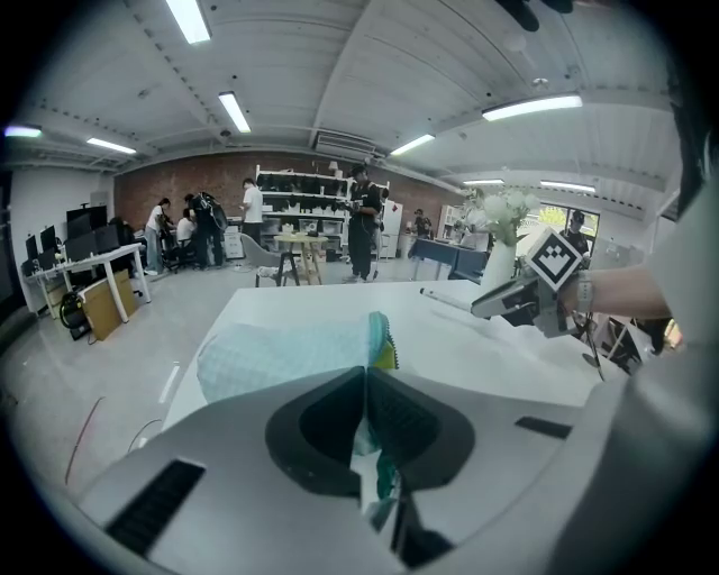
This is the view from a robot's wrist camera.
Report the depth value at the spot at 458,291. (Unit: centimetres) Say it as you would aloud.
fifty-one centimetres
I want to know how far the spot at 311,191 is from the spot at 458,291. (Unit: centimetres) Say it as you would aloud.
three hundred seventy-six centimetres
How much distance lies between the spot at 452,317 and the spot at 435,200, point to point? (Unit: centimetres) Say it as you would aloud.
five hundred sixty-seven centimetres
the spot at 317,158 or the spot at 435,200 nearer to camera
the spot at 317,158
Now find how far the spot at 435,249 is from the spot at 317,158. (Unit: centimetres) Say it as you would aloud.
three hundred fifty-eight centimetres
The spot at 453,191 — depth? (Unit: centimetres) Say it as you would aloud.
four hundred ninety-two centimetres
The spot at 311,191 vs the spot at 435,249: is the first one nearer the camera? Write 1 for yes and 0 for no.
0
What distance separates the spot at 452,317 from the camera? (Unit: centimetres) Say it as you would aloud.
thirty-five centimetres
